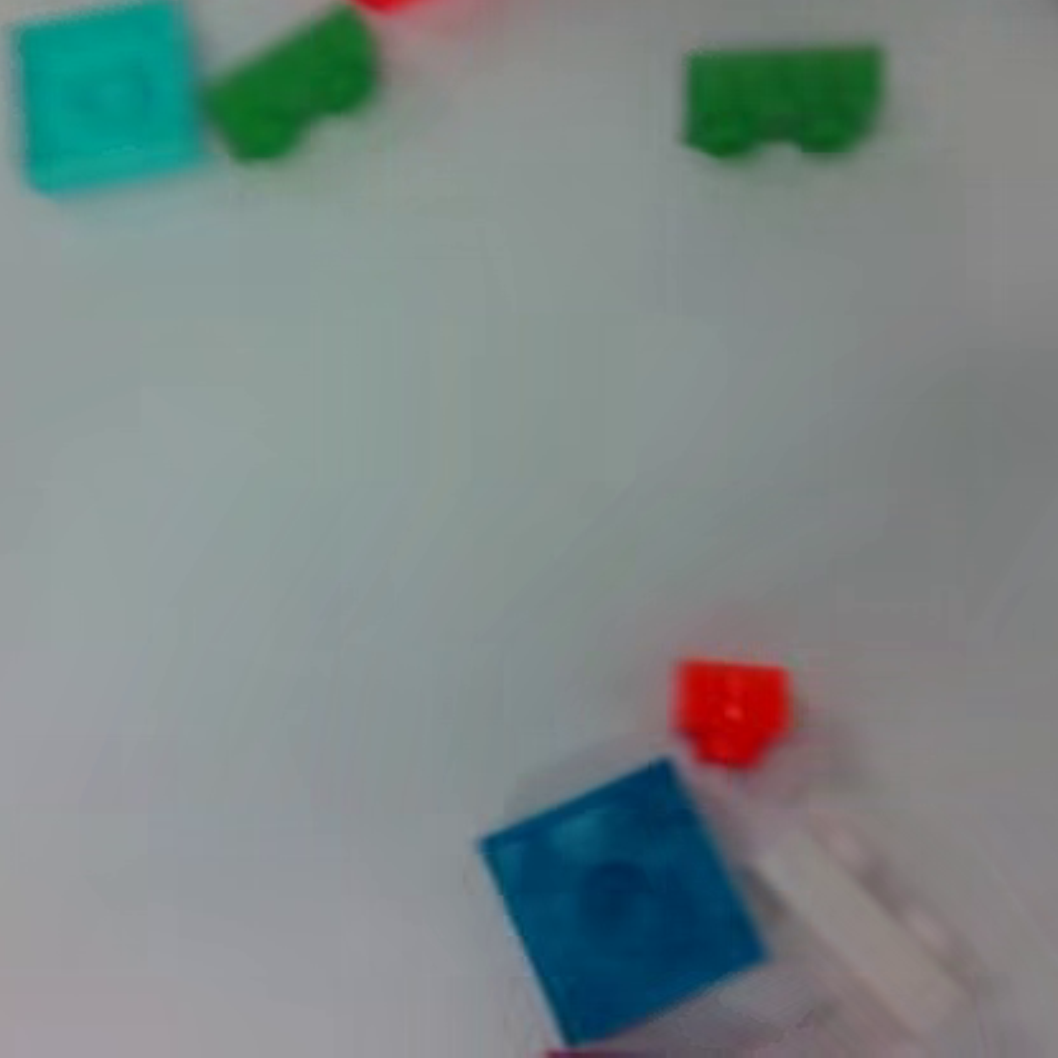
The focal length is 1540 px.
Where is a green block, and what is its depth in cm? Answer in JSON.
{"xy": [321, 72], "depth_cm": 27.4}
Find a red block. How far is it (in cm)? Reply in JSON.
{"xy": [733, 708], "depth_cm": 23.0}
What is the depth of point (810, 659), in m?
0.243
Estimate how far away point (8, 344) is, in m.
0.280
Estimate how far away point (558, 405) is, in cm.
26.1
